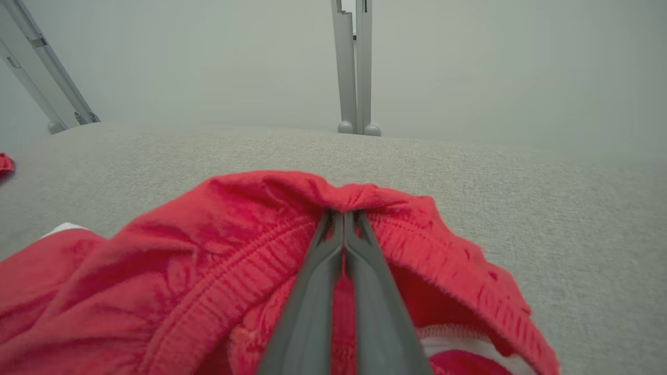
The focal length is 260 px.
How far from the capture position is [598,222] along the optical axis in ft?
0.611

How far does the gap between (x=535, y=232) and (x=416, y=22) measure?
0.429 m

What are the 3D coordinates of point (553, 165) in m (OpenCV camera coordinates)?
(0.215, -0.021, 0.246)

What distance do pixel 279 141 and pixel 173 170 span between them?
12.2cm

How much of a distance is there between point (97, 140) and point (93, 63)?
2.105ft

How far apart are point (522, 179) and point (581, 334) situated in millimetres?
139

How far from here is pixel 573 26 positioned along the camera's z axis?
1.270ft

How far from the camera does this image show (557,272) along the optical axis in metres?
0.157

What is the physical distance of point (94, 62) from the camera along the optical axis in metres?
0.766

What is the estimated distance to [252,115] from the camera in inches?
27.97

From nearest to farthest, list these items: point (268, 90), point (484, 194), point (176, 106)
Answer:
point (484, 194) < point (268, 90) < point (176, 106)

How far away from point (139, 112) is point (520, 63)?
1062 millimetres

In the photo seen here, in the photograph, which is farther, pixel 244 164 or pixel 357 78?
pixel 357 78

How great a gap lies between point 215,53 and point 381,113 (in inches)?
17.16

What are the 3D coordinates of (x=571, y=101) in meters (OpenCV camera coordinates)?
(0.431, -0.154, 0.451)

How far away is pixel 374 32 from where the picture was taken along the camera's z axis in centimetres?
49.0

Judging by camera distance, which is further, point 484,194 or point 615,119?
point 615,119

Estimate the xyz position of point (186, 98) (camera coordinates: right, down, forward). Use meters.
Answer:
(-0.434, -0.259, 0.747)

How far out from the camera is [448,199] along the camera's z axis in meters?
0.214

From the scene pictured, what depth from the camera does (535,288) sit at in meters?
0.150

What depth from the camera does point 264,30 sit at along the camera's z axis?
559 millimetres

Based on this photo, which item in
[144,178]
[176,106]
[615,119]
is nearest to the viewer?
[144,178]

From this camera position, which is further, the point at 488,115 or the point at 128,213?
the point at 488,115
